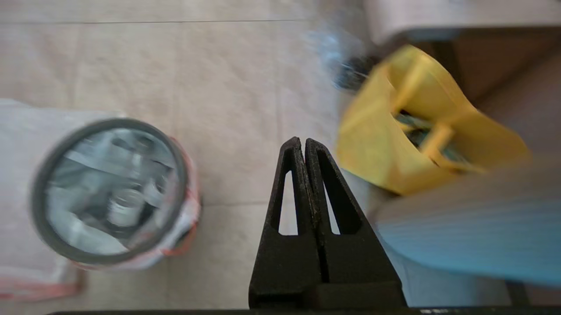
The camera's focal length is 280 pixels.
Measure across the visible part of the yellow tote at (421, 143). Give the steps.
Real size ≈ 27.5 cm
Opposite edges: (382, 187), (465, 96)
Size in pixels = √((465 - 382)² + (187 - 96)²) = 123 px
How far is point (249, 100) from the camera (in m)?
0.85
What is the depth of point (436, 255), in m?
0.53
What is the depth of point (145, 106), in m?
0.82
